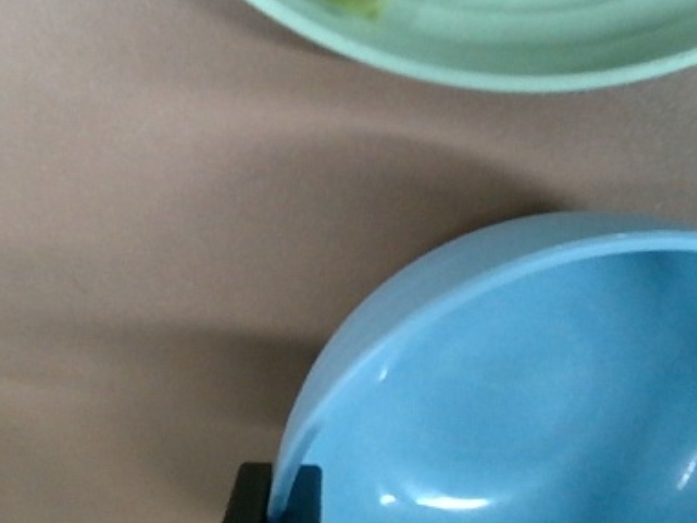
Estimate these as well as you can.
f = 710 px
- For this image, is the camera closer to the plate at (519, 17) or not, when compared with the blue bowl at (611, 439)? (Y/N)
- Y
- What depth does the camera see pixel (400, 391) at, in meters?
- 0.191 m
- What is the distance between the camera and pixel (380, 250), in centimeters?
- 19.2 cm
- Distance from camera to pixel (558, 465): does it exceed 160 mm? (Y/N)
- Y
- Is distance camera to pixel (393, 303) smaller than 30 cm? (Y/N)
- Y
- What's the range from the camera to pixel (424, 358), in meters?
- 0.188 m
